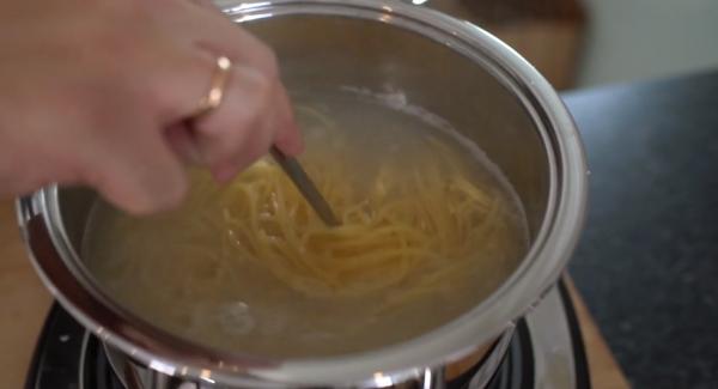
Work out how long the gold ring is. Report lengths in m.
0.021 m
Roughly how long would you say the pot interior is, in m?
0.212 m
Report the depth value at the gold ring. Report lengths in m.
0.424 m
From the camera, how far is the cooking utensil located at [305, 186], in m?
0.547 m
